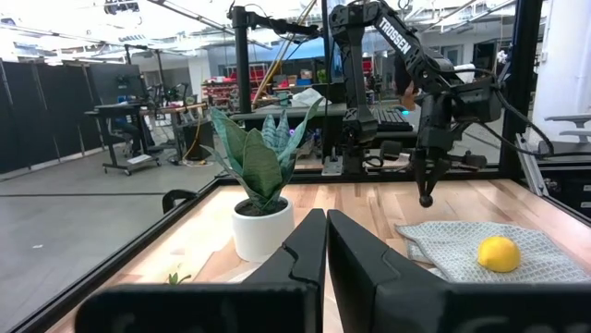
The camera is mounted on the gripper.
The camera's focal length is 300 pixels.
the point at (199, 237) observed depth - 0.51 metres
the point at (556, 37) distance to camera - 2.90 metres
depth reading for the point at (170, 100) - 4.30 metres
